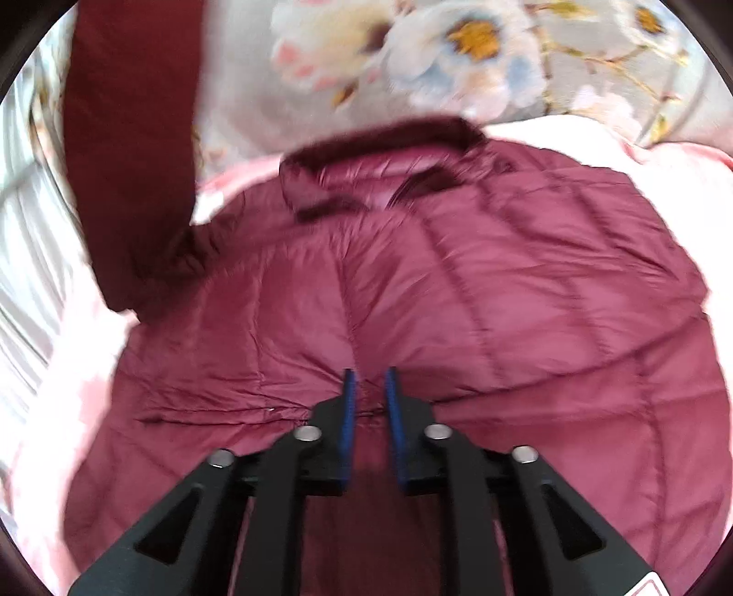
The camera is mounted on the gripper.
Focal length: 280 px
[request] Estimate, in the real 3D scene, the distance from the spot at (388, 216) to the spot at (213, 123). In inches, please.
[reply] 15.0 inches
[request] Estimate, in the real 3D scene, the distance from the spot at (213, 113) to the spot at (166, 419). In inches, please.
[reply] 17.7 inches
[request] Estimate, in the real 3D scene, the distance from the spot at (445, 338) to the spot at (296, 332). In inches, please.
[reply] 3.3 inches
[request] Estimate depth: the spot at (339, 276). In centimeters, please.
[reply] 18.5 centimeters
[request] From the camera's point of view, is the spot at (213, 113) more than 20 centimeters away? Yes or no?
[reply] Yes
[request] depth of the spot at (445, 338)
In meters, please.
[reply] 0.124 meters
